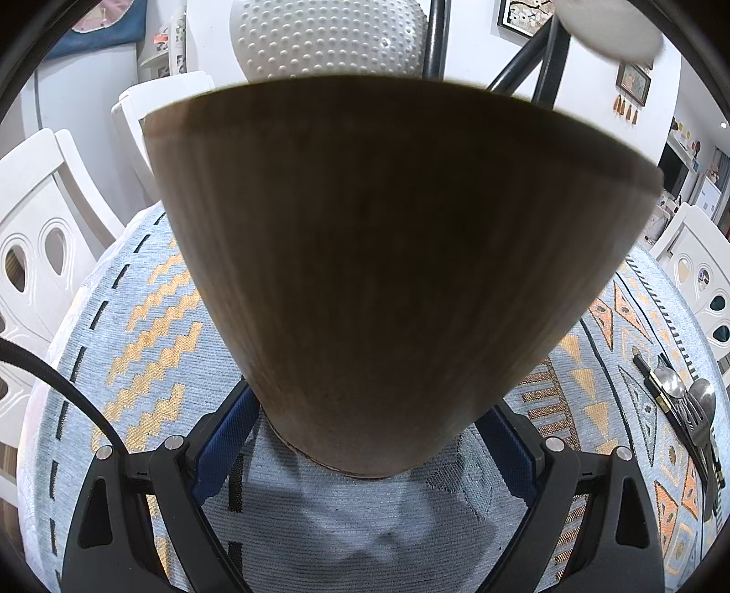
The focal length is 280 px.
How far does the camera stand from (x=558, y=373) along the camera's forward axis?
152mm

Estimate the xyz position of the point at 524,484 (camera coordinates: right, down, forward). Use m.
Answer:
(0.054, 0.059, 0.070)

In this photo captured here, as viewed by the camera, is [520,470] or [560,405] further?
[560,405]

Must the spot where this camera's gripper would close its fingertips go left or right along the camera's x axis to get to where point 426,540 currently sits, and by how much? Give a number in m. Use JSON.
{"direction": "right", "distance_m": 0.028}

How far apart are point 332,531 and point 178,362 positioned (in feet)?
0.388

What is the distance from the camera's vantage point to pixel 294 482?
107 mm

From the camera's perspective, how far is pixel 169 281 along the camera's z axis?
171 mm

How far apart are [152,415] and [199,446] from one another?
6.9cm

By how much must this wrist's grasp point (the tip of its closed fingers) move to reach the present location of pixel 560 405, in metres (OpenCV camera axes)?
(0.123, 0.025, 0.006)

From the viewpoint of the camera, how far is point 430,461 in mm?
119

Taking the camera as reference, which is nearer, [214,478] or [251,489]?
[214,478]

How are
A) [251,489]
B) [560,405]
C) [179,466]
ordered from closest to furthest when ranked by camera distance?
[179,466]
[251,489]
[560,405]

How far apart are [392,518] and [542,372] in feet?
0.415

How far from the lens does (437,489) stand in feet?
0.356

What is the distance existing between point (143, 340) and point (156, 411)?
0.051 m

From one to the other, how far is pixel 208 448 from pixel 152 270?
171 millimetres

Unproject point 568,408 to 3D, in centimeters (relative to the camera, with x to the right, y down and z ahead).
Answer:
(13.0, 6.2, 13.5)

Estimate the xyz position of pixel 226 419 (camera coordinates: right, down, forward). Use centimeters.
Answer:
(-5.0, 4.1, 9.0)

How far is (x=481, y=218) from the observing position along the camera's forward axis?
1.38 inches

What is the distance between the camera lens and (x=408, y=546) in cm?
8.9

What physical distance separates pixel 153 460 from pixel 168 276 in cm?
15.3

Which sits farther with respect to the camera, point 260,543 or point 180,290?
point 180,290

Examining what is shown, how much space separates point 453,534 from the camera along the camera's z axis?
0.093m

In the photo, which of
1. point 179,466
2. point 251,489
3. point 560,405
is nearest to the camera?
point 179,466

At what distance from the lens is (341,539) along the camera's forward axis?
0.090 metres

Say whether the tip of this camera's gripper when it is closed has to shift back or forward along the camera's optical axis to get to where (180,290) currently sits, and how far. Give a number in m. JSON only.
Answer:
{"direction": "forward", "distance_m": 0.036}

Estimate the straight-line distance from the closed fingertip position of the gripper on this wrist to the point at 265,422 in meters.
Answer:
0.051
